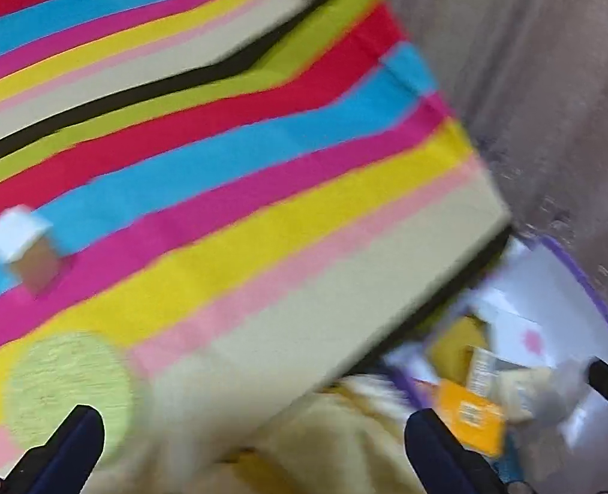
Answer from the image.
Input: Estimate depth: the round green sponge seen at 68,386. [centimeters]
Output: Its depth is about 15.3 centimeters.
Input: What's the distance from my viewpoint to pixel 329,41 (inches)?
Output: Roughly 16.6 inches.
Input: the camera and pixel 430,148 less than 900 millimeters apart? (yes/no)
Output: Yes.
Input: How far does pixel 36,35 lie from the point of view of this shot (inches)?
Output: Somewhere near 13.7 inches.
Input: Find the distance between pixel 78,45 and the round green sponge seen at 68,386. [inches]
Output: It's about 18.2 inches.
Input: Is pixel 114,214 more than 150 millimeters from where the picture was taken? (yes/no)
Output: Yes.
